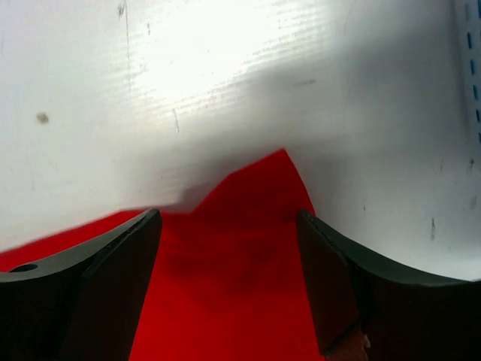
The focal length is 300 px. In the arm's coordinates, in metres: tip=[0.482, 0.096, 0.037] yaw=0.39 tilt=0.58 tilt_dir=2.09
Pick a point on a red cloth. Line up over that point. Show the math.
Red cloth: at (226, 298)
Where the gripper would land: (232, 203)
Offset right in the picture ≈ -0.004 m
Offset up in the picture ≈ -0.068 m
Picture right, in the arm's axes = (cos(yaw), sin(yaw)) = (cos(0.39), sin(0.39)) = (0.925, 0.380)
Picture up, in the arm's axes = (-sin(yaw), cos(yaw)) = (-0.380, 0.925)
Move = offset right * picture right + offset up * picture up = -0.004 * (0.925, 0.380) + (-0.068) * (-0.380, 0.925) = (0.022, -0.064) m
New position = tip + move = (0.482, 0.096) + (0.022, -0.064) = (0.504, 0.032) m
Distance to move = sqrt(0.022^2 + (-0.064)^2) = 0.068 m
Lined up before the move (within 0.02 m)? 0.068 >= 0.02, so no
